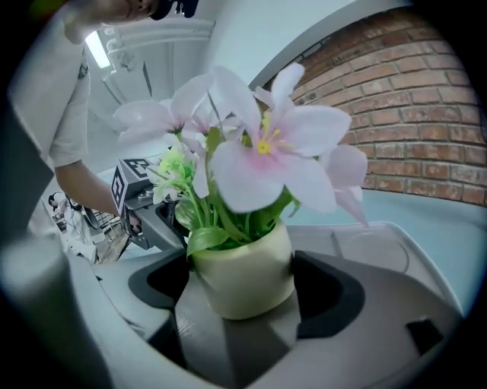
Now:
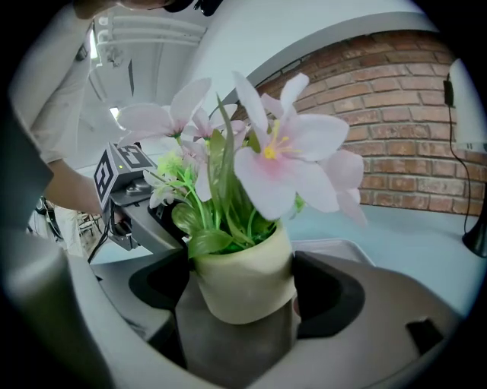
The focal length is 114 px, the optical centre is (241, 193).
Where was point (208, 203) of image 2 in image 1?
moved
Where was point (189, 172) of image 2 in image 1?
moved
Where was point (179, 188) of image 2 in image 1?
moved
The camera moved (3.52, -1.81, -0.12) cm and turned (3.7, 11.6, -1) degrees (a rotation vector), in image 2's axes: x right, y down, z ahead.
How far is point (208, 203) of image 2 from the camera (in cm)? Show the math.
Match in image 1: it moved, so can't triangulate
Depth by eye ≈ 7.4 cm
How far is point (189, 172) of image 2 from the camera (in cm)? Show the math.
Match in image 1: it moved, so can't triangulate
Depth by eye ≈ 8.0 cm
